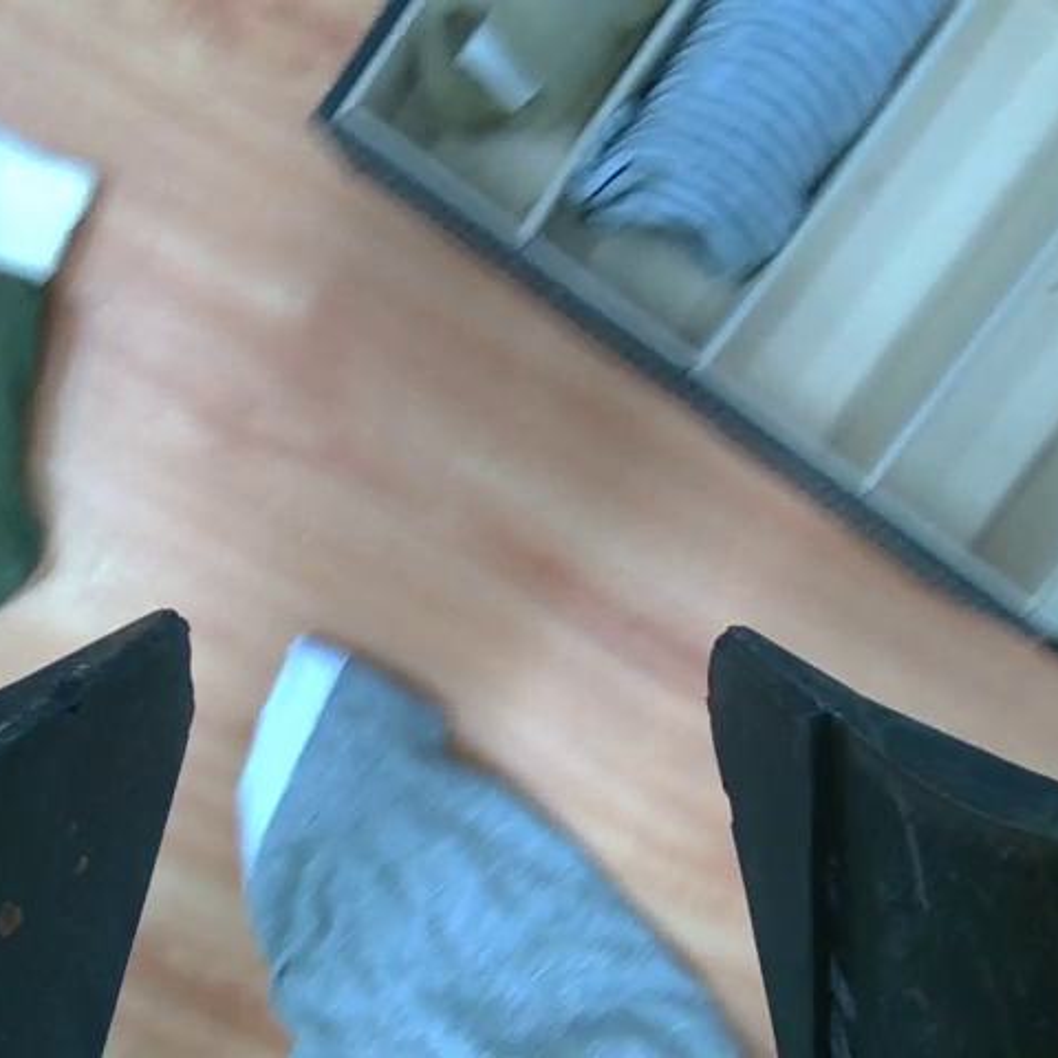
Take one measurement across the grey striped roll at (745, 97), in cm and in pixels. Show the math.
Physical size ≈ 5.1 cm
Edge pixels: (678, 50), (835, 160)
Size in the image = sqrt((835 - 678)^2 + (160 - 50)^2) = 192 px
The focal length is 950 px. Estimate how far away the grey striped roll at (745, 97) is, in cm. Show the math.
Depth = focal length * physical size / size in the image = 950 * 5.1 / 192 = 25.2 cm
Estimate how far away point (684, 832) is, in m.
0.32
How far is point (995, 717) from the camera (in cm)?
32.0
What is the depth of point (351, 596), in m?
0.31
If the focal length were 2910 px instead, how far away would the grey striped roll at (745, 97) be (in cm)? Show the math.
Depth = focal length * physical size / size in the image = 2910 * 5.1 / 192 = 77.3 cm
